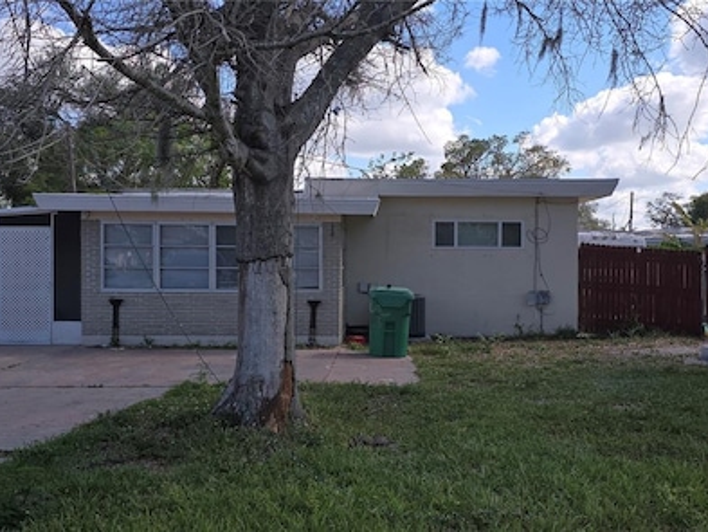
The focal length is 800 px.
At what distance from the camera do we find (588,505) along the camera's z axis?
4.65m

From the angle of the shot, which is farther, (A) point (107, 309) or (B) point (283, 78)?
(A) point (107, 309)

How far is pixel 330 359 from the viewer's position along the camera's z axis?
12.1 metres

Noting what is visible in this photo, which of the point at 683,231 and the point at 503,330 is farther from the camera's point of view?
the point at 683,231

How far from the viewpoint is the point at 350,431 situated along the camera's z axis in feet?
22.0

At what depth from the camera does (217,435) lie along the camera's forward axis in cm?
624

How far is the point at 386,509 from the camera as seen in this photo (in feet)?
15.2

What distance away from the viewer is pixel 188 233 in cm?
1409

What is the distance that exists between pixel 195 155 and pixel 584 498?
13.5 ft

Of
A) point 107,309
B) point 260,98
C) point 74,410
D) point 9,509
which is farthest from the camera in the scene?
point 107,309

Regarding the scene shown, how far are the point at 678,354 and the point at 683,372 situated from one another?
7.88ft

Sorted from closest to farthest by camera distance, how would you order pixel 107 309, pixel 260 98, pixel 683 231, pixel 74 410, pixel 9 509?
pixel 9 509
pixel 260 98
pixel 74 410
pixel 107 309
pixel 683 231

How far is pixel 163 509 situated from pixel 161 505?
89 mm

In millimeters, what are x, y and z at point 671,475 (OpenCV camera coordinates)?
(2123, 1399, 5292)

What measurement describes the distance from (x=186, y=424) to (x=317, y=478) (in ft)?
6.27

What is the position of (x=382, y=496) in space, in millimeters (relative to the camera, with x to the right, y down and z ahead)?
(177, 1399, 4856)

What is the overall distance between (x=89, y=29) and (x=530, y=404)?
5362mm

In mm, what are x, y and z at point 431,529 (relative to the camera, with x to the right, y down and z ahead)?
(423, 1432, 4351)

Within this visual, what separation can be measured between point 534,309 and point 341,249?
4056 millimetres

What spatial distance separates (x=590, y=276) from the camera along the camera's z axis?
15.5 meters

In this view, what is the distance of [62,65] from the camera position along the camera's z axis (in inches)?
197

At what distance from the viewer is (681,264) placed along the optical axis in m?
15.6

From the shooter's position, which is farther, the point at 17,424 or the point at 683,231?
the point at 683,231
